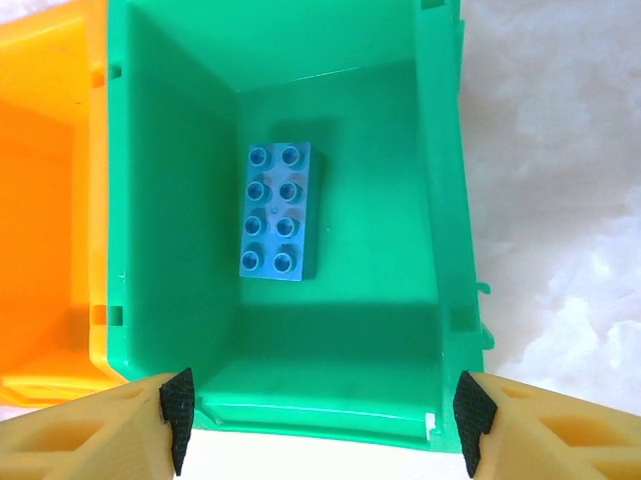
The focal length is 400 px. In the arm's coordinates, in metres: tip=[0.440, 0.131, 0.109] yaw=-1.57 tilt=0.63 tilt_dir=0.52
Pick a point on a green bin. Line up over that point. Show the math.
Green bin: pixel (355, 352)
Going straight down, the gripper lands at: (390, 337)
Gap right in the image ≈ -0.017 m
Gap up in the image ≈ -0.007 m
Image right, in the arm's axes = (cos(yaw), sin(yaw)) = (cos(-1.57), sin(-1.57)) = (0.001, -1.000)
Image up, in the arm's axes = (-sin(yaw), cos(yaw)) = (1.000, 0.001)
Move = gap right × image right + gap up × image up = -0.017 × (0.001, -1.000) + (-0.007) × (1.000, 0.001) = (-0.007, 0.017) m
New position = tip + move = (0.440, 0.131) + (-0.007, 0.017) = (0.433, 0.148) m
Length of the move = √((-0.007)² + 0.017²) = 0.018 m
Lined up already (within 0.02 m)? 0.018 < 0.02, so yes
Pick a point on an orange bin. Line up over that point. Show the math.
Orange bin: pixel (54, 170)
Going straight down, the gripper lands at: (390, 337)
Gap right in the image ≈ -0.200 m
Gap up in the image ≈ 0.094 m
Image right, in the arm's axes = (cos(yaw), sin(yaw)) = (cos(-1.57), sin(-1.57)) = (0.001, -1.000)
Image up, in the arm's axes = (-sin(yaw), cos(yaw)) = (1.000, 0.001)
Move = gap right × image right + gap up × image up = -0.200 × (0.001, -1.000) + 0.094 × (1.000, 0.001) = (0.094, 0.200) m
New position = tip + move = (0.440, 0.131) + (0.094, 0.200) = (0.534, 0.331) m
Length of the move = √(0.094² + 0.200²) = 0.221 m
Lined up already (within 0.02 m)? 0.221 ≥ 0.02, so no
